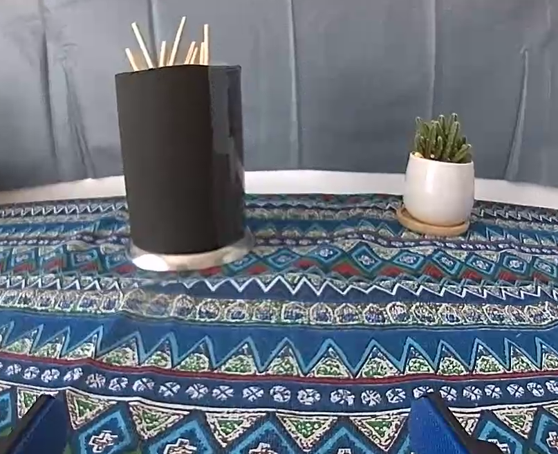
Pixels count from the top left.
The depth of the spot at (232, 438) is 17 centimetres.
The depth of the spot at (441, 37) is 56 centimetres.
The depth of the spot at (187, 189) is 33 centimetres.
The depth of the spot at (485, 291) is 30 centimetres.
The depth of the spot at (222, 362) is 23 centimetres.
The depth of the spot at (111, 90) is 61 centimetres.
